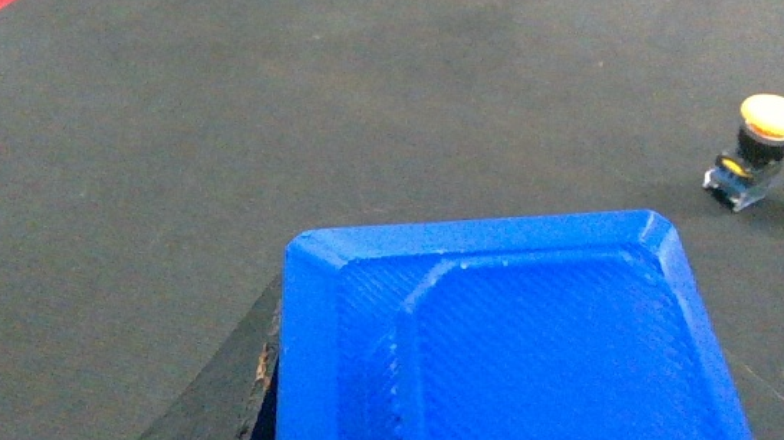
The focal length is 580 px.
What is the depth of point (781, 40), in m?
0.60
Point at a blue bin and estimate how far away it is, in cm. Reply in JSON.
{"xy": [502, 337], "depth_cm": 6.2}
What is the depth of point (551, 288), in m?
0.06
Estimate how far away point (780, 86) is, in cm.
53.8
